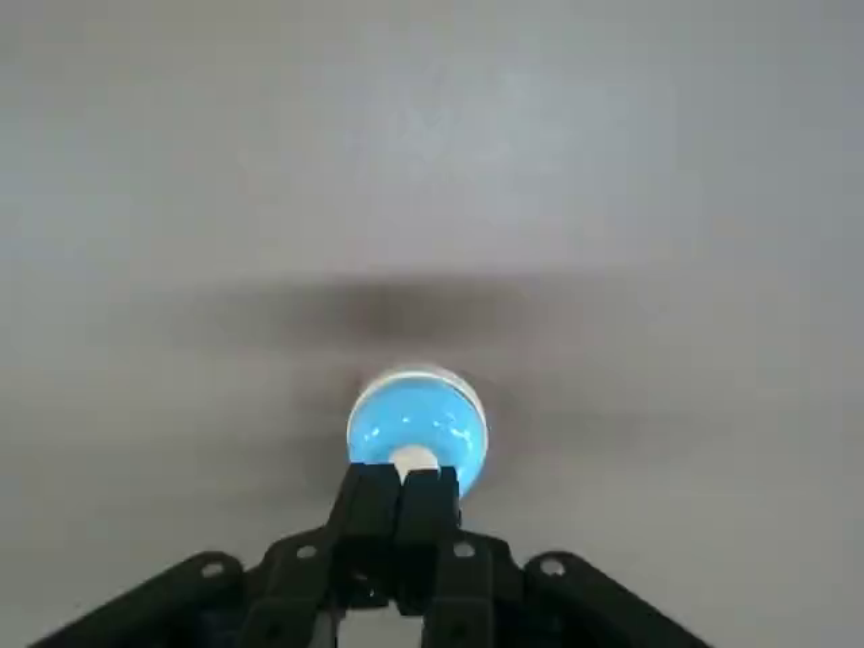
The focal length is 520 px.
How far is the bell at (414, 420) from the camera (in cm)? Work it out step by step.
Physical size ~ 5.9 cm
Opposite edges: (356, 403), (487, 443)
Size in the image = sqrt((487 - 356)**2 + (443 - 403)**2) = 137 px
Depth = focal length * physical size / size in the image = 520 * 5.9 / 137 = 22.4 cm
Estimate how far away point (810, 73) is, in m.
0.206
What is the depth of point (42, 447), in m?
0.247
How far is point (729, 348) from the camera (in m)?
0.229
